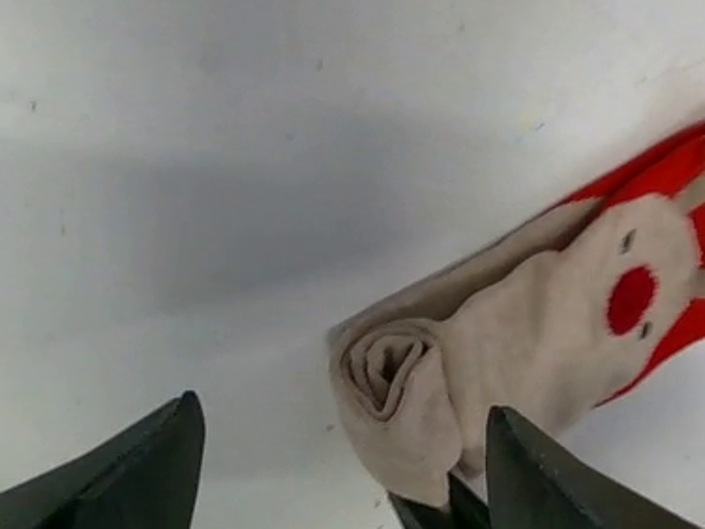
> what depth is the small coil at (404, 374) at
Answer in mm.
194 mm.
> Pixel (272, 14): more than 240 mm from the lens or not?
No.
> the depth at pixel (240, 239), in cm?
18.0 cm.
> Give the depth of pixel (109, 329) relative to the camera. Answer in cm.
17.9 cm.
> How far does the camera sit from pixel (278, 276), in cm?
18.9 cm.
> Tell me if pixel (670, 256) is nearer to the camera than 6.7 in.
No.
